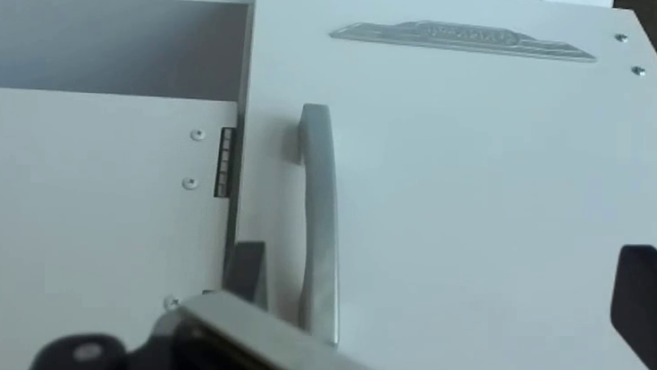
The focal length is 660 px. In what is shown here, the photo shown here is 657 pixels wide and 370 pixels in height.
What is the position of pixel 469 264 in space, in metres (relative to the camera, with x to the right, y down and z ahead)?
(0.062, 0.035, 0.288)

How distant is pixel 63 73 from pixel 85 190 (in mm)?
189

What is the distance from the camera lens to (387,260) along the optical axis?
0.929 feet

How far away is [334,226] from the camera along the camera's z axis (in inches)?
10.63

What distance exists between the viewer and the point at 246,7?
1.384ft

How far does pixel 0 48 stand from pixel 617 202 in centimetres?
39.4

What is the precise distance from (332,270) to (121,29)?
0.851 feet

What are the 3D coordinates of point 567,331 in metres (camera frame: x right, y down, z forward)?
(0.098, 0.060, 0.272)

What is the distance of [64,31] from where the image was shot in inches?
16.90

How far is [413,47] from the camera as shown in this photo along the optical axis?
14.92 inches

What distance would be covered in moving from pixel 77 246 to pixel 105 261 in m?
0.01

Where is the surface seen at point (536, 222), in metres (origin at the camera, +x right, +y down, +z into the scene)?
(0.097, 0.017, 0.308)

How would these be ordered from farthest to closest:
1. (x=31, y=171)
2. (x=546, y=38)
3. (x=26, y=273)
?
(x=546, y=38) > (x=31, y=171) > (x=26, y=273)

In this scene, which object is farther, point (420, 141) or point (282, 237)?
point (420, 141)

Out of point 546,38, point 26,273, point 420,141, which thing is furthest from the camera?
point 546,38

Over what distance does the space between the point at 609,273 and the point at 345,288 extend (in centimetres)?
12.0

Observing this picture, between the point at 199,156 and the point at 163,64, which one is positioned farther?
the point at 163,64

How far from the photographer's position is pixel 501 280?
0.28 meters

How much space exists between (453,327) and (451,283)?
21 millimetres

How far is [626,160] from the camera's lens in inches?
13.46

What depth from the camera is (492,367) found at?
25.8 centimetres

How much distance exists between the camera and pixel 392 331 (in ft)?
0.86
